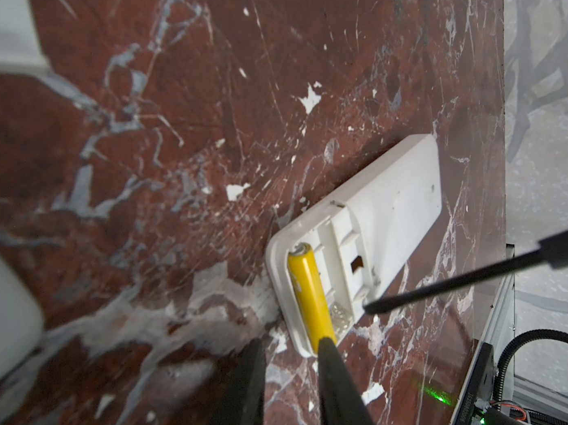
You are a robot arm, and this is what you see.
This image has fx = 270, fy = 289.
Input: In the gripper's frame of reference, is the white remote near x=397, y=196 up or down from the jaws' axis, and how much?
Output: up: 30 mm
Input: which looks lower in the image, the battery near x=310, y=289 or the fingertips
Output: the fingertips
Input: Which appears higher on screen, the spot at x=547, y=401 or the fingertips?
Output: the fingertips
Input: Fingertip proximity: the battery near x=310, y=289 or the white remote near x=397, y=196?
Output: the battery
